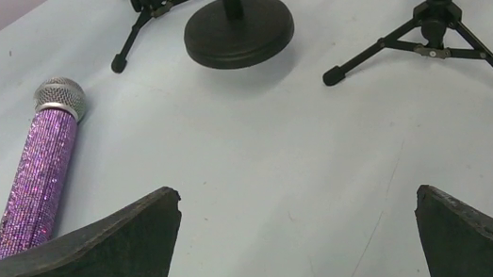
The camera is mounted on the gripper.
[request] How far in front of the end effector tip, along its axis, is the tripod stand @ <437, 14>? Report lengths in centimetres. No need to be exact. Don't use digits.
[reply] twenty-four centimetres
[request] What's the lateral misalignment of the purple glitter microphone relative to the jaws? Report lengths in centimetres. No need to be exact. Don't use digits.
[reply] twenty-three centimetres to the left
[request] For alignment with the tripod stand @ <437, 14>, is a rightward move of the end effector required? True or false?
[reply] true
